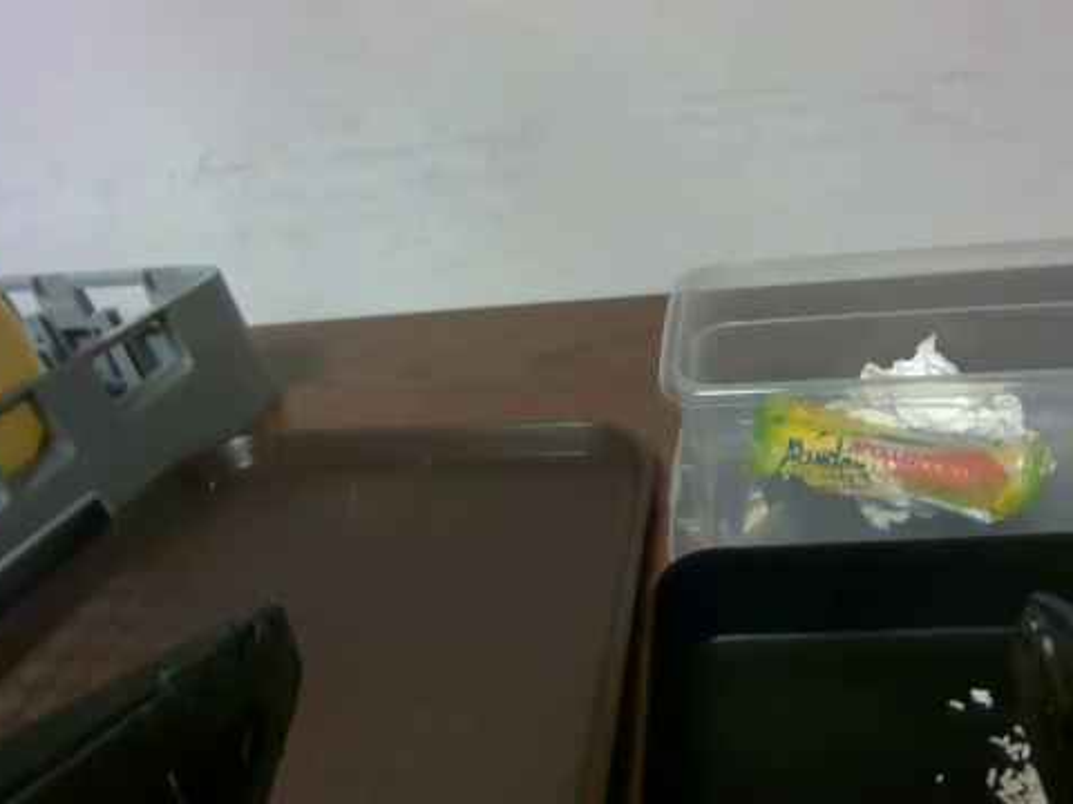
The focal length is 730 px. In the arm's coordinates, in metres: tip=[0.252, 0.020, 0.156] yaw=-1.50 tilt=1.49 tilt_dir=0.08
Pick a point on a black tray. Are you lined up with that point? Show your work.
Black tray: at (821, 644)
Where the gripper would land if it went straight down: below the picture
Gap right in the picture ≈ 0.050 m
Gap up in the picture ≈ 0.138 m
Picture right, in the arm's axes = (cos(yaw), sin(yaw)) = (cos(-1.50), sin(-1.50)) = (0.071, -0.997)
Picture up, in the arm's axes = (-sin(yaw), cos(yaw)) = (0.997, 0.071)
Move = gap right × picture right + gap up × picture up = 0.050 × (0.071, -0.997) + 0.138 × (0.997, 0.071) = (0.141, -0.040) m
New position = tip + move = (0.252, 0.020) + (0.141, -0.040) = (0.393, -0.020) m
Length of the move = √(0.141² + (-0.040)²) = 0.147 m
Lined up (within 0.02 m)? 0.147 ≥ 0.02, so no
